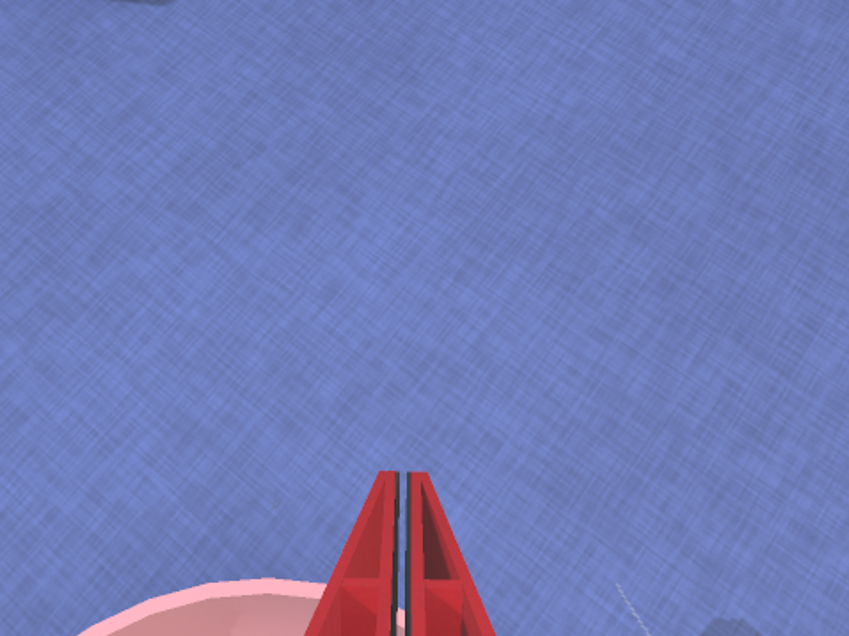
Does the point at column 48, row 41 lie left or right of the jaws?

Left

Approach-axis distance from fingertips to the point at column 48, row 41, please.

17.1 centimeters

